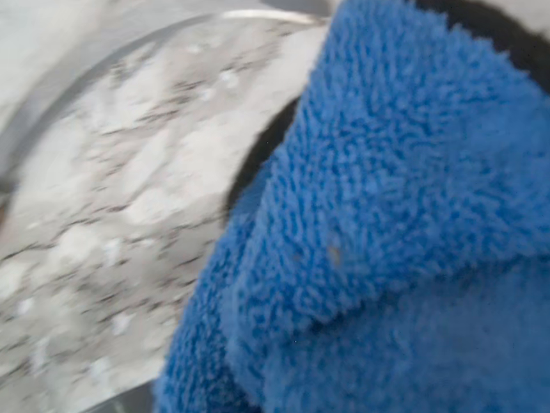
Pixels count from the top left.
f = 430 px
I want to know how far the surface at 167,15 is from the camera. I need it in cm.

roughly 16.9 cm

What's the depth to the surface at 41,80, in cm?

roughly 19.9 cm

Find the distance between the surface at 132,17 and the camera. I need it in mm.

roughly 178 mm

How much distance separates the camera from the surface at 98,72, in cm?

roughly 18.5 cm

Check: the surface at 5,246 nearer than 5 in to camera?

no

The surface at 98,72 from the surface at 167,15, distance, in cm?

roughly 4.0 cm

